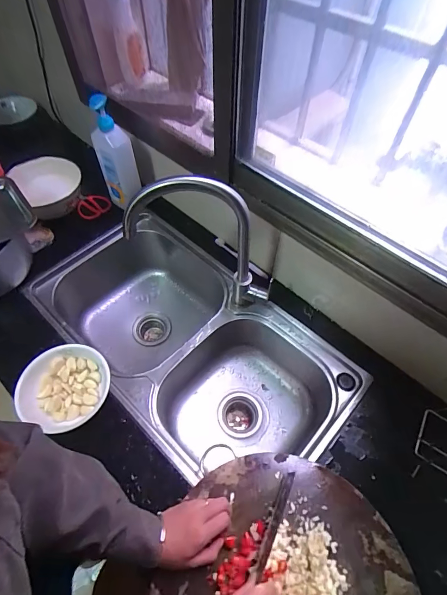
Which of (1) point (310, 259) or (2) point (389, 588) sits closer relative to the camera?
(2) point (389, 588)

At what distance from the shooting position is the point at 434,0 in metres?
0.743

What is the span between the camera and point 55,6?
2.611 ft

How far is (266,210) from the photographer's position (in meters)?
0.712

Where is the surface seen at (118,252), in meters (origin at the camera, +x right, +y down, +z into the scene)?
(-0.344, -0.147, 1.117)

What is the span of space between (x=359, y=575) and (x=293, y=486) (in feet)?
0.463

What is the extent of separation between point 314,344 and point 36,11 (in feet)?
3.456

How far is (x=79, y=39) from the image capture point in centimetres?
93.8

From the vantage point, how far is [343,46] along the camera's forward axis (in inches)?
32.97

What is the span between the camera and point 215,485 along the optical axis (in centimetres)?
56.5

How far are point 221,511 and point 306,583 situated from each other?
0.499 ft

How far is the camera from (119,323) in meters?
1.026

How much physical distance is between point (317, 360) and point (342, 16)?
699 millimetres

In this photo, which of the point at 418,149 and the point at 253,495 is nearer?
the point at 253,495

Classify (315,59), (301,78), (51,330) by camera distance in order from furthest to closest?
(301,78) → (315,59) → (51,330)

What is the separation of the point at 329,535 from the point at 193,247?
0.686 m

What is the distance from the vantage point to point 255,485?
567 millimetres

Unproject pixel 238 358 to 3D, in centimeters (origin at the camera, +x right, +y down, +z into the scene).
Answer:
(4.1, 16.1, 90.8)

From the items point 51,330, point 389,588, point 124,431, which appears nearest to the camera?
point 389,588

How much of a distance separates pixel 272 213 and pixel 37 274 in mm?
601

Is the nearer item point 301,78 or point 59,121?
point 301,78

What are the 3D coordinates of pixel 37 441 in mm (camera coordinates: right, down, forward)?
(-207, 161, 382)

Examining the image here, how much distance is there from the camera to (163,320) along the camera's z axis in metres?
1.047
